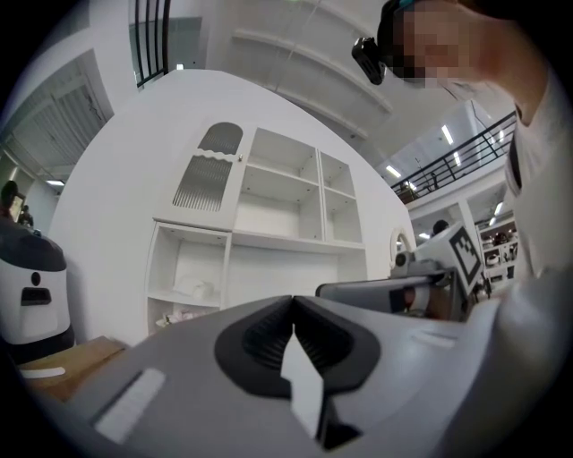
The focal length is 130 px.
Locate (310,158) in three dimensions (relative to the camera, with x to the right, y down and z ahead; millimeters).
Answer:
(150, -484, 866)

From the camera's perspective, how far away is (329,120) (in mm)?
3890

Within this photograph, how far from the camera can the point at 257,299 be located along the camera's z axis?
2.145 ft

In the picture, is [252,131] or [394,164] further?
[394,164]

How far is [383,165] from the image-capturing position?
4459mm

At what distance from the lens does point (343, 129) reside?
409.6 cm

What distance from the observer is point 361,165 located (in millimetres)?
1500

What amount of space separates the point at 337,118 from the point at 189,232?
18.089 ft

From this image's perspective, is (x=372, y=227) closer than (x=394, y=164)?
Yes

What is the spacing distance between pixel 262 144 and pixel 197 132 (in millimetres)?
401

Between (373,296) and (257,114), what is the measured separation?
60.70 inches

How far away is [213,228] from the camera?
44.1cm

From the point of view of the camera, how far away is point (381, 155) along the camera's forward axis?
4108mm

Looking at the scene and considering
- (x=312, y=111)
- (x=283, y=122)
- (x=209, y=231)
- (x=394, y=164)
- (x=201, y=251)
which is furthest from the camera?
(x=394, y=164)

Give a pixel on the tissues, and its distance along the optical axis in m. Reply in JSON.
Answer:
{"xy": [199, 290], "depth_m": 0.401}

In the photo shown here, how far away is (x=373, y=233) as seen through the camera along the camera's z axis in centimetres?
117.5

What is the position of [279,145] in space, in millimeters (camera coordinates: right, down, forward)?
(-56, -539, 790)

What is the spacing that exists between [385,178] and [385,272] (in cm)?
558.0
